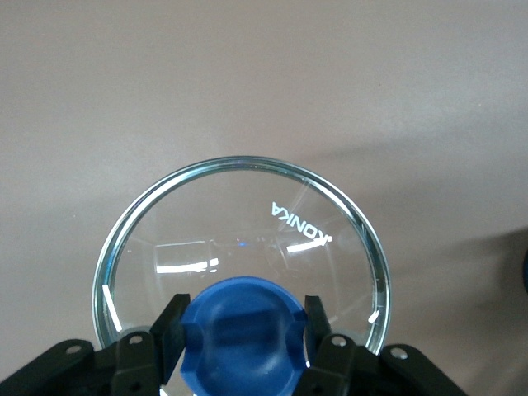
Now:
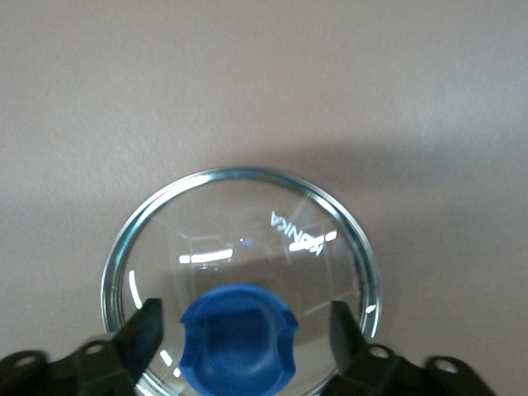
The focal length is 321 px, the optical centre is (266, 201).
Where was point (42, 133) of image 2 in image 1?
[100, 216]
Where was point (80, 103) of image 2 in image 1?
[115, 203]
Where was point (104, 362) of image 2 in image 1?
on the gripper
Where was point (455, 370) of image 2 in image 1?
on the gripper
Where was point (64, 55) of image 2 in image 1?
[108, 183]
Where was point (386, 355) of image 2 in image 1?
on the gripper
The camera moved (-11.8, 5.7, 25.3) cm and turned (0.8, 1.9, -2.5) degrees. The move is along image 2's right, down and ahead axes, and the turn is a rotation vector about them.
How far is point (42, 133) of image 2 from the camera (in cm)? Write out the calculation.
Match in image 1: (100, 216)
Lens distortion: small
Without the rotation = (100, 216) rotated by (-0.8, -1.9, 2.5) degrees = (86, 213)
Parallax in y = 213 - 133 = 80 px
Pixels from centre = 213 - 201 = 12 px
Depth = (focal length * move down - pixels from centre * move ahead) / parallax = (321 * 5.7 - 12 * 25.3) / 80 = (1829.7 - 303.6) / 80 = 1526.1 / 80 = 19.1 cm
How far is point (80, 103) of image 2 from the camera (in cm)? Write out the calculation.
Match in image 1: (115, 203)
Lens distortion: small
Without the rotation = (115, 203) rotated by (-0.8, -1.9, 2.5) degrees = (102, 201)
Parallax in y = 201 - 103 = 98 px
Pixels from centre = 201 - 201 = 0 px
Depth = (focal length * move down - pixels from centre * move ahead) / parallax = (321 * 5.7 - 0 * 25.3) / 98 = (1829.7 - 0) / 98 = 1829.7 / 98 = 18.7 cm
